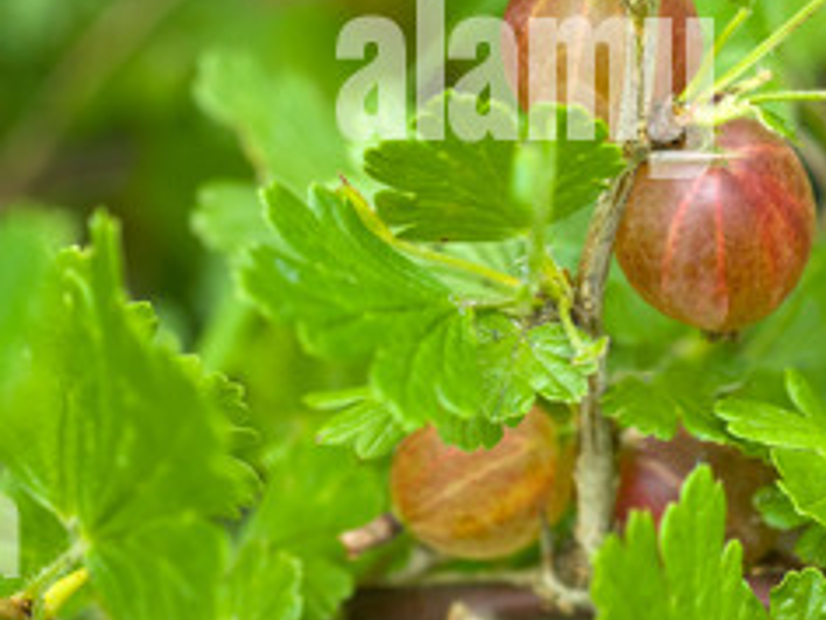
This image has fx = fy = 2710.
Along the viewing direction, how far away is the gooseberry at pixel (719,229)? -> 25.3 cm
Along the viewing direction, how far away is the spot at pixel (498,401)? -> 24.6 cm
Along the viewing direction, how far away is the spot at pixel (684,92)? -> 24.9 cm
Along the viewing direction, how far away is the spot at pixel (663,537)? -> 24.3 cm
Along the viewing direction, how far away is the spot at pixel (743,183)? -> 25.5 cm
